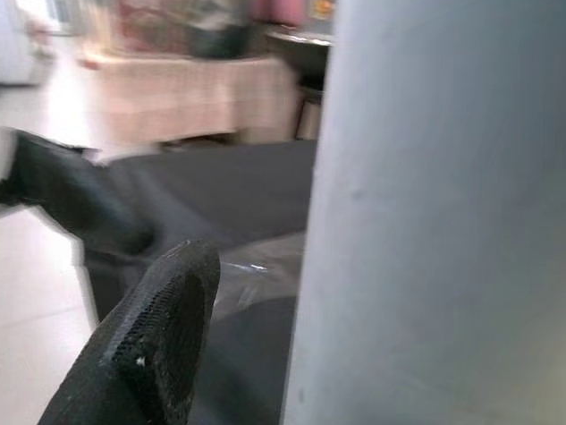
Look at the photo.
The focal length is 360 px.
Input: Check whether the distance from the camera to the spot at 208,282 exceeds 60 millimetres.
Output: yes
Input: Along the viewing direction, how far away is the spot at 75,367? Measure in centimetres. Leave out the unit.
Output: 6.1
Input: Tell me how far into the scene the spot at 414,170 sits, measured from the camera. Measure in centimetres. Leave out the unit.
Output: 4.3
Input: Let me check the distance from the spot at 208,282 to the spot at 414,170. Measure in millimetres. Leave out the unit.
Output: 60
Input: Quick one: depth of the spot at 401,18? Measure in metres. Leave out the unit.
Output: 0.040
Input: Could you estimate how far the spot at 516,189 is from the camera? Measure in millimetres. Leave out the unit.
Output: 39
